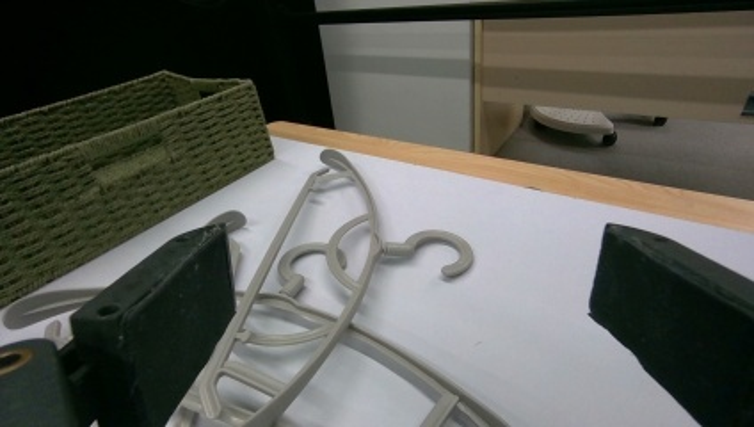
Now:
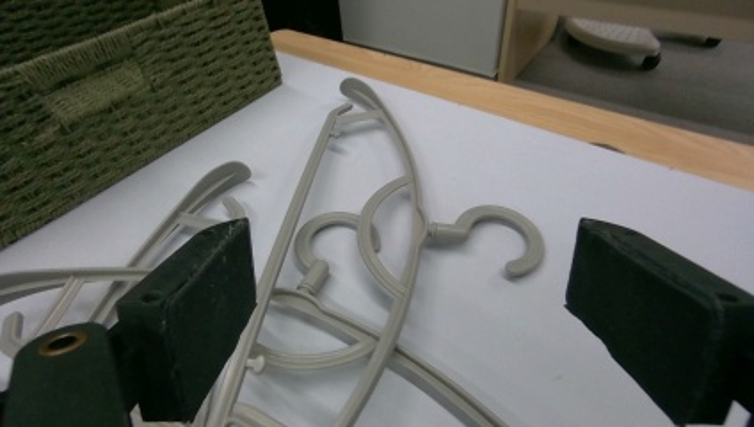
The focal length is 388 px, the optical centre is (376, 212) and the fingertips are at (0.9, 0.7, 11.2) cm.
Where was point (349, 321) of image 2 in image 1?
[316, 312]
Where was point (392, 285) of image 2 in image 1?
[351, 285]
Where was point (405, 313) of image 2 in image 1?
[357, 303]
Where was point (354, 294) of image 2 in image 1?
[324, 299]
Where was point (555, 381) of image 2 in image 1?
[476, 345]
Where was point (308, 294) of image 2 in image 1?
[286, 296]
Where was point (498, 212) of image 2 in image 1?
[439, 234]
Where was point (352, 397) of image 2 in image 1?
[315, 362]
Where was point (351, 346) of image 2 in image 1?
[315, 329]
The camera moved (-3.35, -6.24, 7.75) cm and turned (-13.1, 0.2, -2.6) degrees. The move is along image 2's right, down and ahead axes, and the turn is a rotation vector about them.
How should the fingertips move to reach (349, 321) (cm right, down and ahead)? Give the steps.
Same point in image 1: (316, 312)
Lens distortion: small
Without the rotation = (316, 312) rotated by (13.1, -0.2, 2.6) degrees = (314, 218)
Disparity in y = 218 − 321 = -103 px
Pixels from centre = 218 − 212 = 6 px
Depth = (focal length × move down − pixels from centre × move ahead) / disparity = (388 × (-6.24) − 6 × 7.75) / (-103) = (-2421.12 − 46.5) / (-103) = -2467.62 / (-103) = 24.0 cm
Right of the camera = (x − centre x) × depth / focal length = (349 − 376) × 24.0 / 388 = -1.7 cm
Down from the camera = (y − centre y) × depth / focal length = (321 − 212) × 24.0 / 388 = 6.7 cm
Offset = (right, down, depth) − fingertips = (-1.7, 6.7, 24.0) − (0.9, 0.7, 11.2) = (-2.6, 6.0, 12.8) cm
Would the fingertips close on that exact spot? no
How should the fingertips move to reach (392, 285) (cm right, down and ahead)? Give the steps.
Same point in image 1: (351, 285)
Lens distortion: small
Without the rotation = (351, 285) rotated by (13.1, -0.2, 2.6) degrees = (349, 194)
Disparity in y = 194 − 285 = -91 px
Pixels from centre = 194 − 212 = -18 px
Depth = (focal length × move down − pixels from centre × move ahead) / disparity = (388 × (-6.24) − (-18) × 7.75) / (-91) = (-2421.12 − (-139.5)) / (-91) = -2281.62 / (-91) = 25.1 cm
Right of the camera = (x − centre x) × depth / focal length = (392 − 376) × 25.1 / 388 = 1.0 cm
Down from the camera = (y − centre y) × depth / focal length = (285 − 212) × 25.1 / 388 = 4.7 cm
Offset = (right, down, depth) − fingertips = (1.0, 4.7, 25.1) − (0.9, 0.7, 11.2) = (0.1, 4.0, 13.9) cm
Would the fingertips close on that exact spot? no
